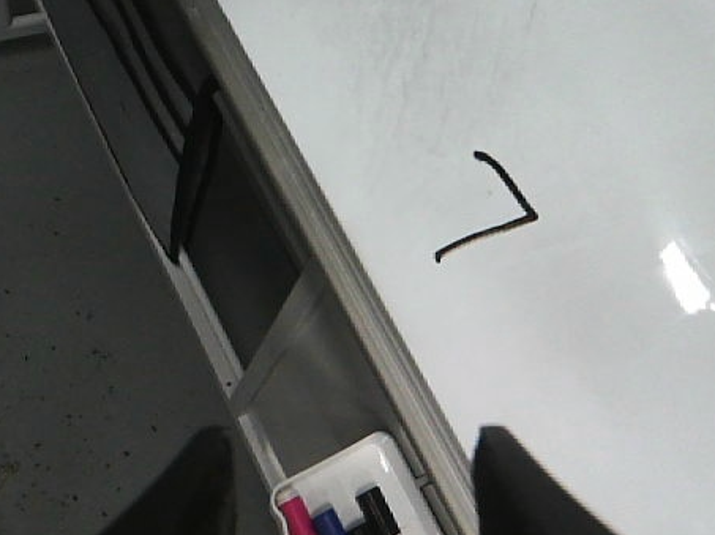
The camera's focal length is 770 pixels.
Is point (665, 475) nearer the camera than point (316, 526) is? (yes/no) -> yes
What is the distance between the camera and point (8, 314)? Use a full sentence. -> Point (8, 314) has a depth from the camera of 113.6 centimetres.
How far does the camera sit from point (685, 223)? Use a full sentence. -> In this image, the depth of point (685, 223) is roughly 29.3 centimetres.
